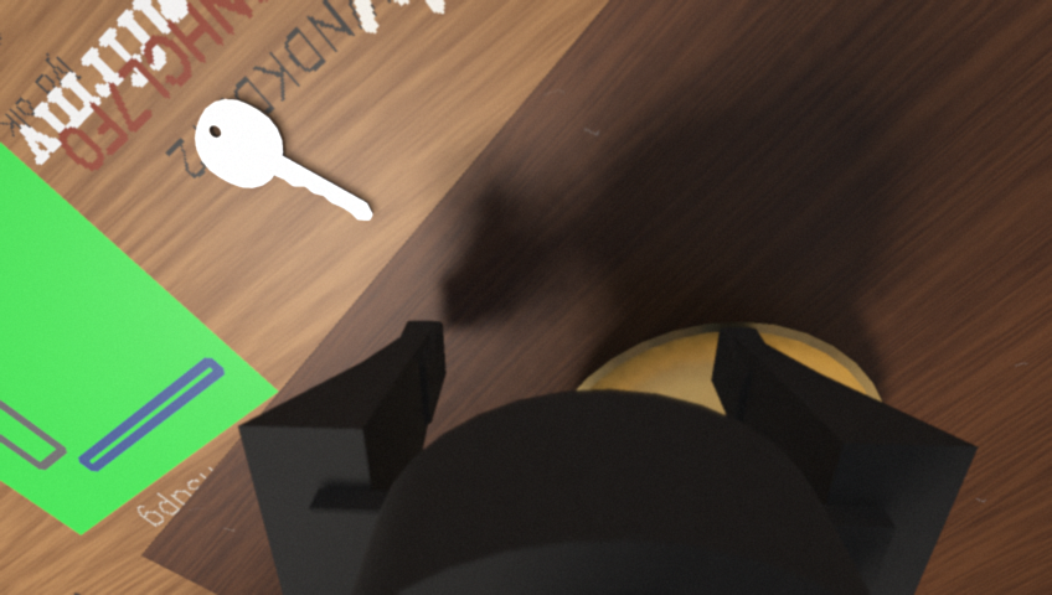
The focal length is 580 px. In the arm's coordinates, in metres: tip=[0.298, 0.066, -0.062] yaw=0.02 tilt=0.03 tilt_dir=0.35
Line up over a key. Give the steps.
Key: pixel (261, 153)
Spot straight below the gripper: (574, 319)
Offset right in the picture: about -0.095 m
Offset up in the picture: about 0.056 m
Picture right, in the arm's axes = (cos(yaw), sin(yaw)) = (cos(0.02), sin(0.02)) = (1.000, 0.020)
Picture up, in the arm's axes = (-sin(yaw), cos(yaw)) = (-0.020, 1.000)
Move = offset right * picture right + offset up * picture up = -0.095 * (1.000, 0.020) + 0.056 * (-0.020, 1.000) = (-0.096, 0.054) m
New position = tip + move = (0.298, 0.066) + (-0.096, 0.054) = (0.202, 0.120) m
Distance to move = sqrt((-0.096)^2 + 0.054^2) = 0.110 m
Already lined up (within 0.02 m)? 0.110 >= 0.02, so no
